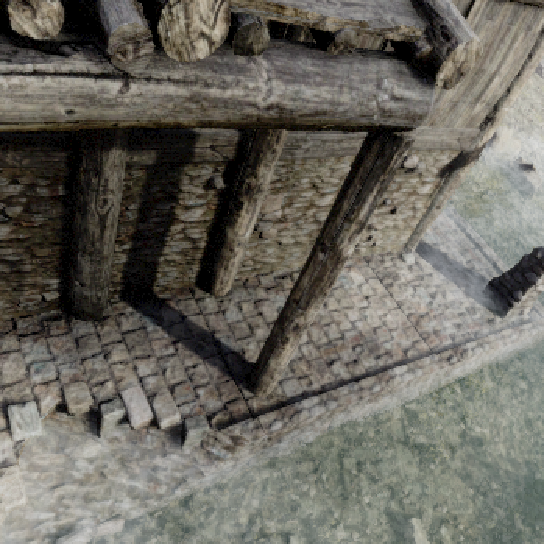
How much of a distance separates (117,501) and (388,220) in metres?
6.95

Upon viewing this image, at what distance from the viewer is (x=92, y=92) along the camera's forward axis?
2794 millimetres

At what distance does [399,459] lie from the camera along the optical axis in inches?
343

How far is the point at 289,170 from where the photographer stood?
7.50 meters

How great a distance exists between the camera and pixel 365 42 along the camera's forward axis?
253 inches

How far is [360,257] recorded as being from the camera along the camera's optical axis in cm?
1056

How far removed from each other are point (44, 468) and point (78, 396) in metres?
1.19

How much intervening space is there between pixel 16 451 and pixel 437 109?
7.70 m

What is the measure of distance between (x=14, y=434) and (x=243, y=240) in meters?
3.97

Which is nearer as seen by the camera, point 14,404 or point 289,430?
point 14,404

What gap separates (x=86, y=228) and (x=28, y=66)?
3.68 meters

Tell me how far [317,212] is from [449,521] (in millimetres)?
5777

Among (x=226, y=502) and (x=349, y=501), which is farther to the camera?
(x=349, y=501)

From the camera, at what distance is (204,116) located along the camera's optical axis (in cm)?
327

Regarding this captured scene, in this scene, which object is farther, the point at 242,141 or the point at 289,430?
the point at 289,430

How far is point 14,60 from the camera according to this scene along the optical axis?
2.58 meters

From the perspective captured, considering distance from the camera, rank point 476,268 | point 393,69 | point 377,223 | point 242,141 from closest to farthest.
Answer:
point 393,69, point 242,141, point 377,223, point 476,268

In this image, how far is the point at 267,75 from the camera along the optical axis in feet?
11.0

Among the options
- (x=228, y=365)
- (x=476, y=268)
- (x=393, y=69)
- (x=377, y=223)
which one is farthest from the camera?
(x=476, y=268)

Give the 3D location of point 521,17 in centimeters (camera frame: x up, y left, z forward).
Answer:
(368, -365, 739)

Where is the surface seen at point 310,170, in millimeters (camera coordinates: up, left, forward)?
(1531, -614, 7743)

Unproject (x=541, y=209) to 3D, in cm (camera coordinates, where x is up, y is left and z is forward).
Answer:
(188, -831, 1521)

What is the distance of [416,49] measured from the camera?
3.95m
